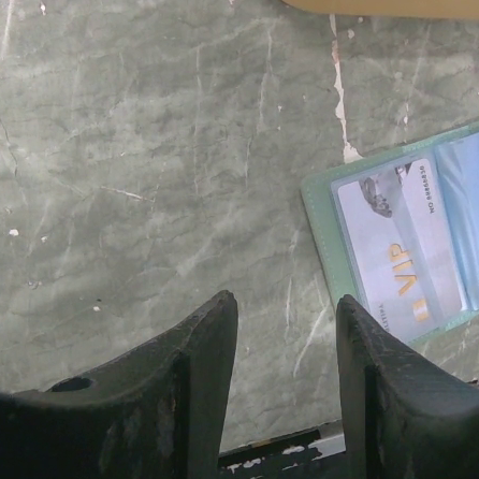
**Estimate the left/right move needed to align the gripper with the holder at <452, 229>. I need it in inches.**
right 3.3 in

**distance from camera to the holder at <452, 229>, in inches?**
9.6 in

